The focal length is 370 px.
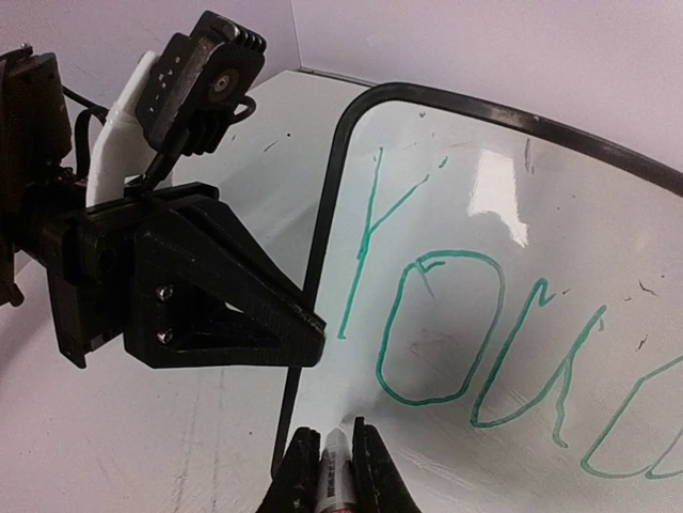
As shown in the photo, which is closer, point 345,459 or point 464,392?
point 345,459

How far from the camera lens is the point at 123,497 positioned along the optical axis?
0.638ft

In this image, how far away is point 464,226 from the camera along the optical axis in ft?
0.322

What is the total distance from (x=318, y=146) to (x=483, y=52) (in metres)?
0.252

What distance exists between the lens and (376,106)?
103 millimetres

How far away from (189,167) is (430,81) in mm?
357

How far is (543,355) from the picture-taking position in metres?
0.093

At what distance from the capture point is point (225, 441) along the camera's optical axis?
221 millimetres

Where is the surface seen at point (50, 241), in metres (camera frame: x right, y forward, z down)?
(-0.101, 0.105, -0.006)

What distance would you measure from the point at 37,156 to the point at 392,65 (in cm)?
50.1

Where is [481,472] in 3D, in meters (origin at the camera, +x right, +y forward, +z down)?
(0.054, 0.111, 0.078)

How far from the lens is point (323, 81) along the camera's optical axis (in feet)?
1.756

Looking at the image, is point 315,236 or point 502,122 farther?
point 315,236

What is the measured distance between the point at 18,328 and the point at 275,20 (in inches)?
23.09

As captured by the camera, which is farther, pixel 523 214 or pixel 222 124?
pixel 222 124

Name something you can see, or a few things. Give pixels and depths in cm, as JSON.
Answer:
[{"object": "marker", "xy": [335, 470], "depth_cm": 7.6}]

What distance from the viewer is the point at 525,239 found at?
90 millimetres

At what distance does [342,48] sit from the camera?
0.540m
